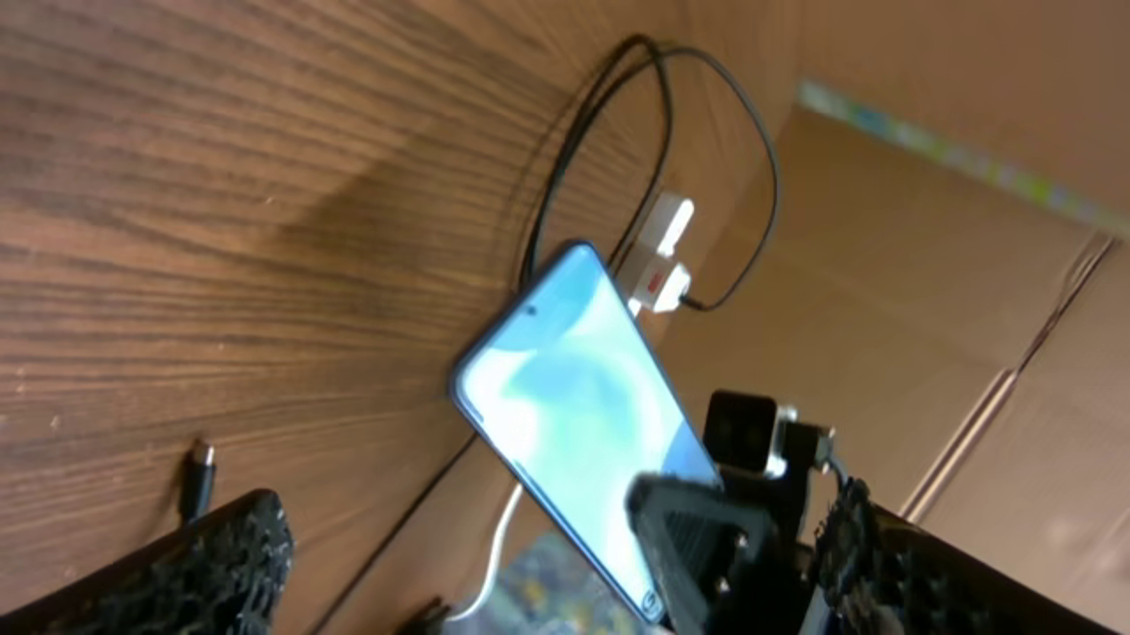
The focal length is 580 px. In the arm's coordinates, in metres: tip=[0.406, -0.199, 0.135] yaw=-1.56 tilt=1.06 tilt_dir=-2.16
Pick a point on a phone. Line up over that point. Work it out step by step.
Phone: pixel (562, 395)
Where the gripper would land: (92, 182)
Error right in the picture ≈ 0.052 m
Error up in the picture ≈ -0.080 m
Picture right, in the arm's axes = (cos(yaw), sin(yaw)) = (cos(-1.56), sin(-1.56)) = (0.011, -1.000)
Picture up, in the arm's axes = (-sin(yaw), cos(yaw)) = (1.000, 0.011)
Move = error right · picture right + error up · picture up = 0.052 · (0.011, -1.000) + (-0.080) · (1.000, 0.011) = (-0.079, -0.053) m
Target = tip + move = (0.406, -0.199) + (-0.079, -0.053) = (0.327, -0.252) m
Distance to move = √((-0.079)² + (-0.053)²) = 0.095 m
Lined up before moving (within 0.02 m)? 0.095 ≥ 0.02, so no
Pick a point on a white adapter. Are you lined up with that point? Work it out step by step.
White adapter: pixel (654, 279)
Where the gripper would land: (92, 182)
Error right in the picture ≈ 0.290 m
Error up in the picture ≈ -0.310 m
Picture right, in the arm's axes = (cos(yaw), sin(yaw)) = (cos(-1.56), sin(-1.56)) = (0.011, -1.000)
Picture up, in the arm's axes = (-sin(yaw), cos(yaw)) = (1.000, 0.011)
Move = error right · picture right + error up · picture up = 0.290 · (0.011, -1.000) + (-0.310) · (1.000, 0.011) = (-0.307, -0.293) m
Target = tip + move = (0.406, -0.199) + (-0.307, -0.293) = (0.099, -0.492) m
Distance to move = √((-0.307)² + (-0.293)²) = 0.424 m
Lined up (within 0.02 m)? 0.424 ≥ 0.02, so no
